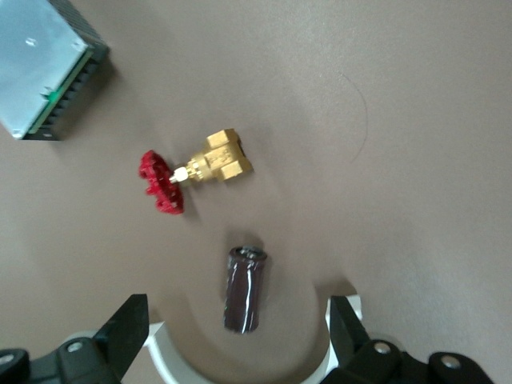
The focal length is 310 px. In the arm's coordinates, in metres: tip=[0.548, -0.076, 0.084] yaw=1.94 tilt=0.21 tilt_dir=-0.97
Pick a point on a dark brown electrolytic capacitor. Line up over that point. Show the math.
Dark brown electrolytic capacitor: at (246, 262)
Spot straight below the gripper: (266, 260)
Gap right in the image ≈ -0.013 m
Gap up in the image ≈ 0.002 m
Image right, in the arm's axes = (cos(yaw), sin(yaw)) = (cos(1.94), sin(1.94)) = (-0.361, 0.933)
Image up, in the arm's axes = (-sin(yaw), cos(yaw)) = (-0.933, -0.361)
Move = gap right · image right + gap up · image up = -0.013 · (-0.361, 0.933) + 0.002 · (-0.933, -0.361) = (0.003, -0.013) m
New position = tip + move = (0.548, -0.076) + (0.003, -0.013) = (0.551, -0.089) m
Distance to move = √(0.003² + (-0.013)²) = 0.013 m
Lined up before moving (within 0.02 m)? 0.013 < 0.02, so yes
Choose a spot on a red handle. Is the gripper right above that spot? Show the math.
Red handle: at (154, 170)
Spot straight below the gripper: (266, 260)
Gap right in the image ≈ -0.073 m
Gap up in the image ≈ 0.073 m
Image right, in the arm's axes = (cos(yaw), sin(yaw)) = (cos(1.94), sin(1.94)) = (-0.361, 0.933)
Image up, in the arm's axes = (-sin(yaw), cos(yaw)) = (-0.933, -0.361)
Move = gap right · image right + gap up · image up = -0.073 · (-0.361, 0.933) + 0.073 · (-0.933, -0.361) = (-0.042, -0.094) m
New position = tip + move = (0.548, -0.076) + (-0.042, -0.094) = (0.506, -0.170) m
Distance to move = √((-0.042)² + (-0.094)²) = 0.103 m
Lined up (within 0.02 m)? 0.103 ≥ 0.02, so no
